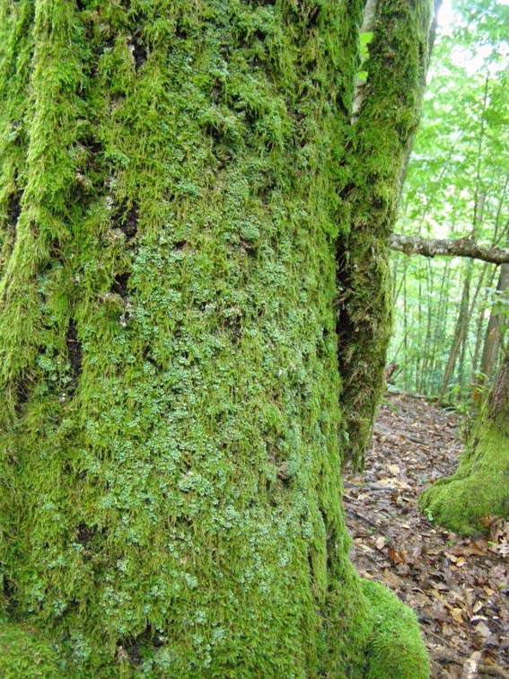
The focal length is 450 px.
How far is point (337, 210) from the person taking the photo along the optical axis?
79.3 inches

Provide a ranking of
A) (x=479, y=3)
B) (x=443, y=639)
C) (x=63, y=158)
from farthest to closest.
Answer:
(x=479, y=3)
(x=443, y=639)
(x=63, y=158)

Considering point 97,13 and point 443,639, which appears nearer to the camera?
point 97,13

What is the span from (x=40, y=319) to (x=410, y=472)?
598 cm

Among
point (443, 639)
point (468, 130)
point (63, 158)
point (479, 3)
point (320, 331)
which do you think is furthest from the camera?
point (468, 130)

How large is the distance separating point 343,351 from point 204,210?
985 mm

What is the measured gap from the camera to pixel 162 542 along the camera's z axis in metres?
1.42

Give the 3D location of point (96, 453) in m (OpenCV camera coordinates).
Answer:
(-0.50, 0.36, 1.43)

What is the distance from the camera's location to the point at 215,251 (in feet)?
5.04

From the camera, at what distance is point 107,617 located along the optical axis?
1.39 meters

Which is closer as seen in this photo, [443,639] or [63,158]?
[63,158]

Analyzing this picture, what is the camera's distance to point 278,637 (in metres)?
1.54

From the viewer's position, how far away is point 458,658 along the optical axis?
2.74 meters

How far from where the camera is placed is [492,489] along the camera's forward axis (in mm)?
4836

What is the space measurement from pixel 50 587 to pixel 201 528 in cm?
49

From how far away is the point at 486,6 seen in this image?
7.67 m

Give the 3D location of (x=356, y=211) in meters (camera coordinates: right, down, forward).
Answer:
(0.46, -0.58, 2.05)

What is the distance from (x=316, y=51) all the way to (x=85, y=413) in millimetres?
1602

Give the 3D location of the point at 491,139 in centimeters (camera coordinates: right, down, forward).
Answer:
(500, -421, 957)

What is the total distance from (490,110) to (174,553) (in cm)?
964

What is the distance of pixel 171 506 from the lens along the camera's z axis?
4.69ft

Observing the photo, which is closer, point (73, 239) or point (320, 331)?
point (73, 239)

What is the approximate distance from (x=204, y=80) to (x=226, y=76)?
0.08m
